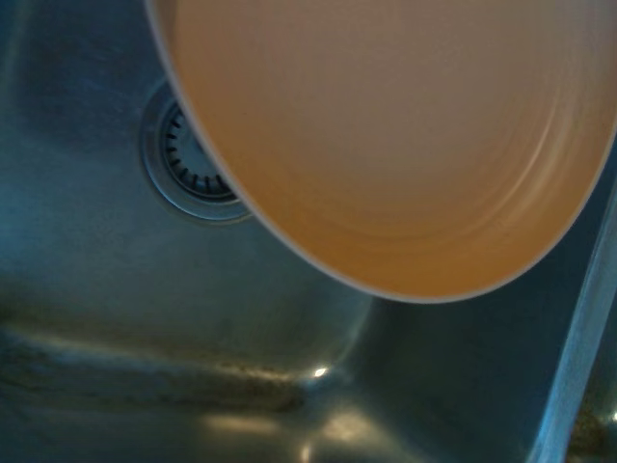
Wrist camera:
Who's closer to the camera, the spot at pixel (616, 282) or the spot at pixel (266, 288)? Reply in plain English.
From the camera's viewpoint, the closer of the spot at pixel (616, 282) and the spot at pixel (266, 288) is the spot at pixel (616, 282).
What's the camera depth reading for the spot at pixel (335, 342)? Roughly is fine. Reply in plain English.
The camera sees the spot at pixel (335, 342) at a depth of 46 centimeters.
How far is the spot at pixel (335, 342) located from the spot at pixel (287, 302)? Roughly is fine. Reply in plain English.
The spot at pixel (287, 302) lies at a distance from the spot at pixel (335, 342) of about 6 centimeters.
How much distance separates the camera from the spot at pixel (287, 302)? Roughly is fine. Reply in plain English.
The distance from the camera to the spot at pixel (287, 302) is 44 centimeters.
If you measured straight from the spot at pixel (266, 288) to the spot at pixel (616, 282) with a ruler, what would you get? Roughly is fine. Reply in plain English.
The Euclidean distance from the spot at pixel (266, 288) to the spot at pixel (616, 282) measures 23 centimeters.
